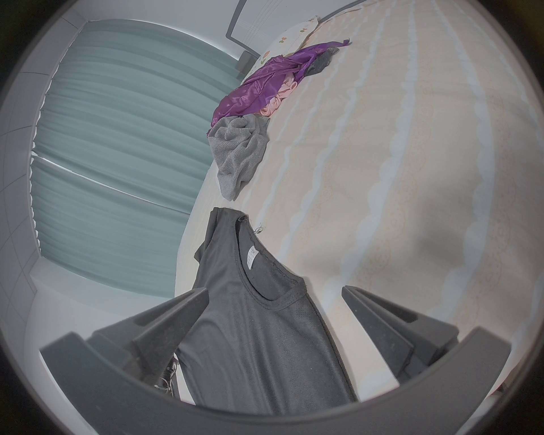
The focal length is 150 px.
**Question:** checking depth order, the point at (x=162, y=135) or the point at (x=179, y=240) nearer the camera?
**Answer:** The point at (x=162, y=135) is the nearer one.

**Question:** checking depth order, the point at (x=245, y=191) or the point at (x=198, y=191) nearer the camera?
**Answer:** The point at (x=245, y=191) is the nearer one.

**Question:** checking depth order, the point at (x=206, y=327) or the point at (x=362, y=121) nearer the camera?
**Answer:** The point at (x=362, y=121) is the nearer one.

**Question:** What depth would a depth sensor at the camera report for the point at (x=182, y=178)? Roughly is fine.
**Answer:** It's roughly 131cm from the lens.

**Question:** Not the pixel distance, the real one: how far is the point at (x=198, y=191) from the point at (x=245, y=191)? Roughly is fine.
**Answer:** Close to 135cm.

